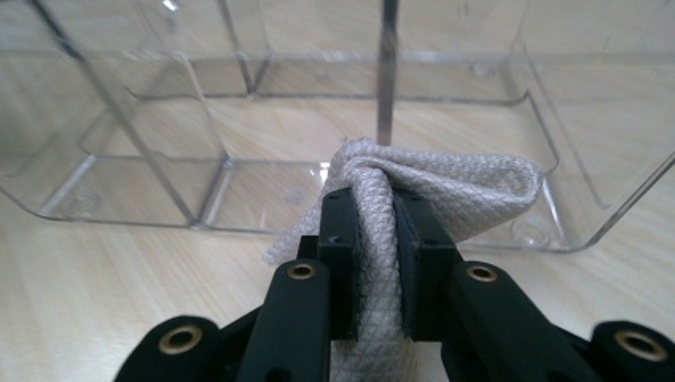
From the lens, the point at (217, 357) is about 0.056 m away.
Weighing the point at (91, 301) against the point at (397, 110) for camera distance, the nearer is the point at (91, 301).
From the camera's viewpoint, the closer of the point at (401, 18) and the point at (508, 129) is the point at (508, 129).
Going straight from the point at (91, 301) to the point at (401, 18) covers 0.279 m.
